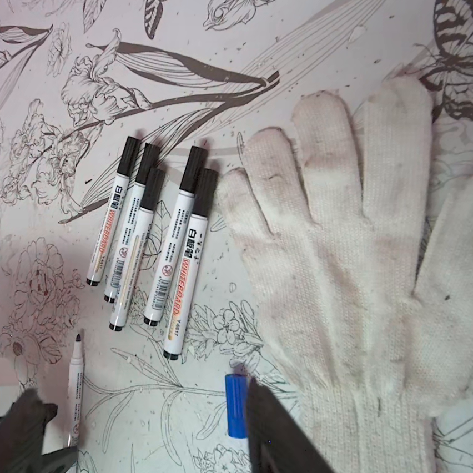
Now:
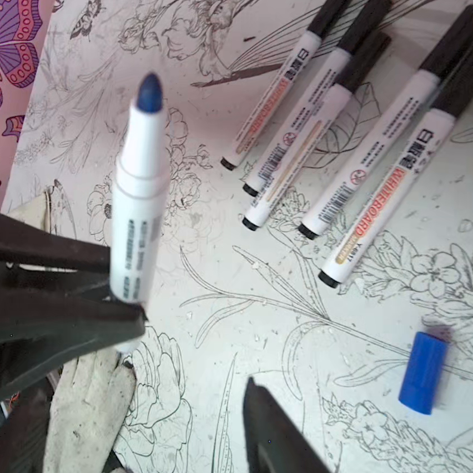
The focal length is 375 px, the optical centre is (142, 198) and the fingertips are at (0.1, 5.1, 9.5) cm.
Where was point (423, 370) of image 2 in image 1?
[234, 404]
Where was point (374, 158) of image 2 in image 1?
[172, 254]
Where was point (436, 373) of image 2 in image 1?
[241, 402]
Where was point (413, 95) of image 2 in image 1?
[180, 207]
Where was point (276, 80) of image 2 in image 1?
[107, 211]
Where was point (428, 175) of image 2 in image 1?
[206, 257]
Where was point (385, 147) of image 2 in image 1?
[176, 245]
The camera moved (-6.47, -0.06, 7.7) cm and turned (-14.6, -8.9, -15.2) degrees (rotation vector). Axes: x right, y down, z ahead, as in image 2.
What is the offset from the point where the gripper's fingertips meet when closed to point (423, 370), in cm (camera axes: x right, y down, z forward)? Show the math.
In image 1: (234, 404)
Lens distortion: small
With the camera's turn undone = (234, 404) rotated by (14.6, 8.9, 15.2) degrees = (242, 321)
Parallax in x = 242 − 423 = -181 px
Pixels from centre = 242 − 142 = 100 px
Depth = (focal length × move right − pixels from centre × move ahead) / parallax = (375 × (-6.47) − 100 × 7.7) / (-181) = (-2426.25 − 770) / (-181) = -3196.25 / (-181) = 17.7 cm
Right of the camera ≈ 13.3 cm
Down from the camera ≈ 7.6 cm
Offset = (right, down, depth) − fingertips = (13.3, 7.6, 17.7) − (0.1, 5.1, 9.5) = (13.2, 2.5, 8.2) cm
Between the fingers? no
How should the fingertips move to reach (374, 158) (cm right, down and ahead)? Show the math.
In image 1: (172, 254)
Lens distortion: small
With the camera's turn undone = (172, 254) rotated by (14.6, 8.9, 15.2) degrees = (228, 173)
Parallax in x = 228 − 374 = -146 px
Pixels from centre = 228 − 142 = 86 px
Depth = (focal length × move right − pixels from centre × move ahead) / parallax = (375 × (-6.47) − 86 × 7.7) / (-146) = (-2426.25 − 662.2) / (-146) = -3088.45 / (-146) = 21.2 cm
Right of the camera ≈ 13.1 cm
Down from the camera ≈ -2.1 cm
Offset = (right, down, depth) − fingertips = (13.1, -2.1, 21.2) − (0.1, 5.1, 9.5) = (13.0, -7.2, 11.7) cm
Between the fingers? no
